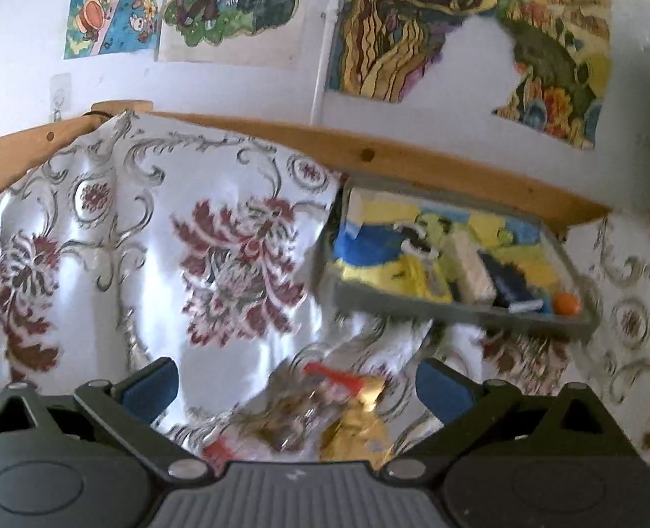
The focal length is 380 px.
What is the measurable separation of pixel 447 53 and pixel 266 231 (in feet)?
1.423

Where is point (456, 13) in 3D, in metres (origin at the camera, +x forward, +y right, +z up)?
(0.488, 0.226, 0.416)

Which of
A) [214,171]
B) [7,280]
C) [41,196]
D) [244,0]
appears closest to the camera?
[7,280]

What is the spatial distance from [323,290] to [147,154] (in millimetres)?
250

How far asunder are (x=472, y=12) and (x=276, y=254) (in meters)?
0.521

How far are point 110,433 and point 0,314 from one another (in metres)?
0.221

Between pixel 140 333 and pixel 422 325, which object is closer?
pixel 140 333

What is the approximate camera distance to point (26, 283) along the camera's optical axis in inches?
9.53

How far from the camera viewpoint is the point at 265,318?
0.346m

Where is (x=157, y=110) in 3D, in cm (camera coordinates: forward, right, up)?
(58.9, -30.2, 28.4)

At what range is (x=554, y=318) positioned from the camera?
365mm

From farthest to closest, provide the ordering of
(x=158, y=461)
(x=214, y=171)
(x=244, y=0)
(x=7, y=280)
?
(x=244, y=0) > (x=214, y=171) > (x=7, y=280) > (x=158, y=461)

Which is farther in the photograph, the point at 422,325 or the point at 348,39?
the point at 348,39

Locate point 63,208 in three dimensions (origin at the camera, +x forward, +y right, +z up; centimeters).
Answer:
(30.1, -25.9, 5.7)

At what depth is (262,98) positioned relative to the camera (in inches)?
22.71

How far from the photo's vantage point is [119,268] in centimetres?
28.6

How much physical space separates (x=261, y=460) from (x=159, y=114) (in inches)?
21.88

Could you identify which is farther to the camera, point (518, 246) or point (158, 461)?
point (518, 246)

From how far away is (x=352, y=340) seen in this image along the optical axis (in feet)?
1.244

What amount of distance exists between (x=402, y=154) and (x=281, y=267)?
28.6 cm

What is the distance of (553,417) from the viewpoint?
7.0cm

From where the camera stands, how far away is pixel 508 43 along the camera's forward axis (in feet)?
1.637

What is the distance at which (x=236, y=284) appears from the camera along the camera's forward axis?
0.351 metres
